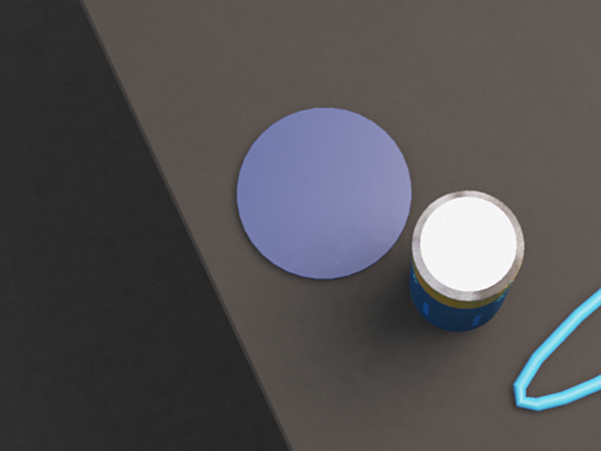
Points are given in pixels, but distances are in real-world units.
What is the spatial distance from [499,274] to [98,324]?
84.5cm

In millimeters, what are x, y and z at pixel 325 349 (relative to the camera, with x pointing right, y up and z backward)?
(14, -68, -901)

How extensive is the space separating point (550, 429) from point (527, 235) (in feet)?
0.35

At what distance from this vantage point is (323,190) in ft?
3.00

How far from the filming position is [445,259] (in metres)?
0.77

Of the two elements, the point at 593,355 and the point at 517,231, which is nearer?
the point at 517,231

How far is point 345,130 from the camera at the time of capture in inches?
36.18

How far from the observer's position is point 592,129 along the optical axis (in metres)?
0.92

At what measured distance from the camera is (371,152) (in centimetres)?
91.6

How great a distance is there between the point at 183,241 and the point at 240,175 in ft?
2.16

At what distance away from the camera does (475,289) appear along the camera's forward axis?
2.518ft

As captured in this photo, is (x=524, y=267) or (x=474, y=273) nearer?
(x=474, y=273)

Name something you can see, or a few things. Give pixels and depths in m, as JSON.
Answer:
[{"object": "coaster", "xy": [324, 194], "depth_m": 0.913}]

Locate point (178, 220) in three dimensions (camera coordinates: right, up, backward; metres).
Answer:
(-0.117, 0.005, -1.573)

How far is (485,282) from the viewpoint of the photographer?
768 mm

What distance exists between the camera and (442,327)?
34.89 inches

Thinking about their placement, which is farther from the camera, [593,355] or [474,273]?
[593,355]
